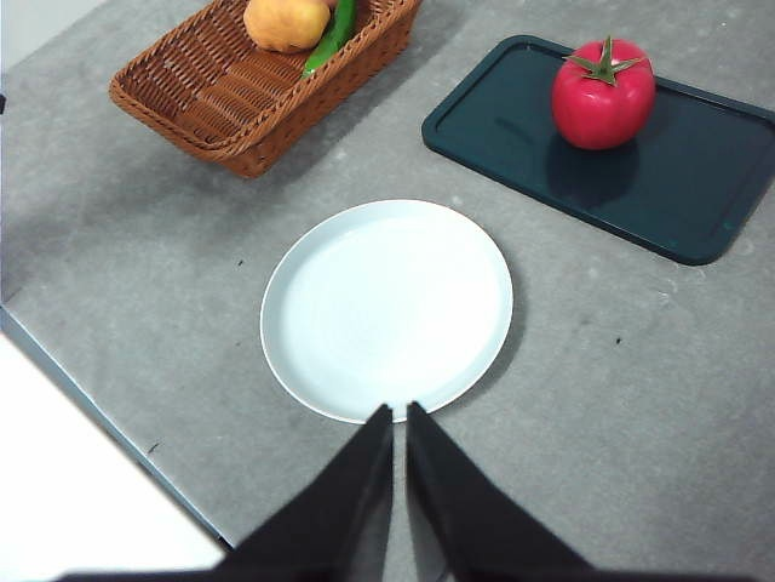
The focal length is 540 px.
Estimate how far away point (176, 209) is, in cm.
51.0
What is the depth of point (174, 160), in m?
0.546
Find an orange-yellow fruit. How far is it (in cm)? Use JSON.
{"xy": [286, 21], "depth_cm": 52.1}
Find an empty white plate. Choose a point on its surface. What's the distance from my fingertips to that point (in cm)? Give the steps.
Where the fingertips would meet: pixel (401, 420), depth ≈ 12.3 cm
Empty white plate: pixel (385, 304), depth ≈ 40.9 cm
Forward = object depth − fingertip depth = 40.9 − 12.3 = 28.6 cm
Right of the fingertips ≈ -1.0 cm
Down from the fingertips ≈ -1.8 cm
Total distance = √(forward² + right² + down²) = √(28.6² + (-1.0)² + (-1.8)²) = 28.7 cm
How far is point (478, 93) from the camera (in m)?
0.509
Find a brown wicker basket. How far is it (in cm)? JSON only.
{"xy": [244, 98], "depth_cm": 56.6}
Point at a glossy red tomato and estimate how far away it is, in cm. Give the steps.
Location: (602, 95)
Edges: (603, 40), (603, 149)
Size in the image = 149 − 40 = 109 px
Actual size ≈ 7.8 cm
Distance = focal length × actual size ÷ size in the image = 540 × 7.8 ÷ 109 = 38.6 cm
